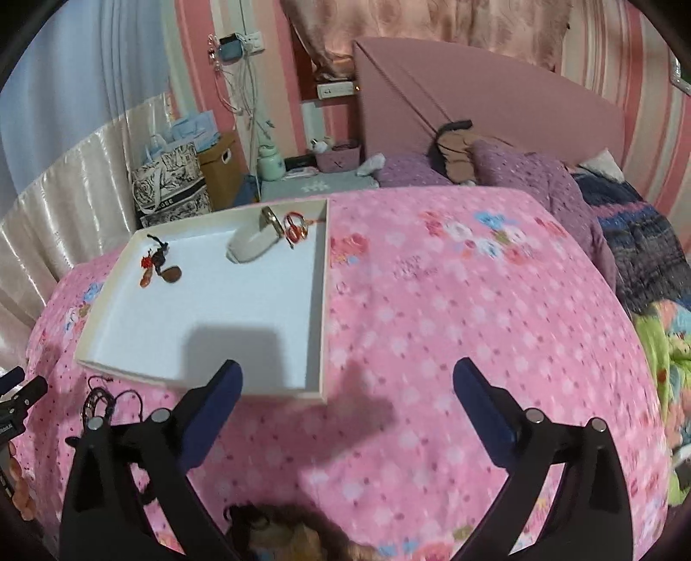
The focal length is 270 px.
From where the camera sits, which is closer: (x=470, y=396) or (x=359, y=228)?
(x=470, y=396)

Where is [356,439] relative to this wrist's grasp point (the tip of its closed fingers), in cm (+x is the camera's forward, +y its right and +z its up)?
(5.0, 0.7, -8.3)

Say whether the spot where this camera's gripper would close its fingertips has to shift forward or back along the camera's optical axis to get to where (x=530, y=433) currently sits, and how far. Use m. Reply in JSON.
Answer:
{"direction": "back", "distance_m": 0.074}

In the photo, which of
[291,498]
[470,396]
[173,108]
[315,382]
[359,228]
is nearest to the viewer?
[470,396]

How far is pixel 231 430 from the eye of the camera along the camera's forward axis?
186mm

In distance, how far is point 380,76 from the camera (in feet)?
2.545

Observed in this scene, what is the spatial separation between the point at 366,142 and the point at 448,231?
814 mm

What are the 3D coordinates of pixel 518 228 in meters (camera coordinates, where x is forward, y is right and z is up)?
(0.310, 0.241, 0.077)

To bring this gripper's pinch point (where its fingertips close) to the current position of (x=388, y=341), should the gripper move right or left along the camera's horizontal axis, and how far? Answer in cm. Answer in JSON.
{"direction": "right", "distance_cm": 3.6}

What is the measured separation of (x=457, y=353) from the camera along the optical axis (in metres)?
0.211

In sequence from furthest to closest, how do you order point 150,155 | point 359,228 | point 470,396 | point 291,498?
point 150,155 → point 359,228 → point 291,498 → point 470,396

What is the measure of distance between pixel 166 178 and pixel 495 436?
92.2cm

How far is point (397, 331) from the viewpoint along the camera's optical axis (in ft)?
0.763

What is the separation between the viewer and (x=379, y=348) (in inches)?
8.89

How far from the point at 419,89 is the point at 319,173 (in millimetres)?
555

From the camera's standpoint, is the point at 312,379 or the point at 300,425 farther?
the point at 312,379

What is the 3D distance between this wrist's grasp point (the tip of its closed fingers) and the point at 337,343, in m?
0.107

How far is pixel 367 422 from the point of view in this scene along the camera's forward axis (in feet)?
0.615

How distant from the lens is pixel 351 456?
0.171 m

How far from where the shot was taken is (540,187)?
2.208ft

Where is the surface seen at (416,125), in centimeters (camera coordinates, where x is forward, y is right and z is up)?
(91.3, 28.7, 64.0)

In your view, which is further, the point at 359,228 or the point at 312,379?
the point at 359,228

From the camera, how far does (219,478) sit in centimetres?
15.7

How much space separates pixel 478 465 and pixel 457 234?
0.817 feet

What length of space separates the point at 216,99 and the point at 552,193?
4.396 ft

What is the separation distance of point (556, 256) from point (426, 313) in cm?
21.9

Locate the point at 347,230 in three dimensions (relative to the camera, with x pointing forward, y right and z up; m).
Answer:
(0.323, 0.002, 0.065)
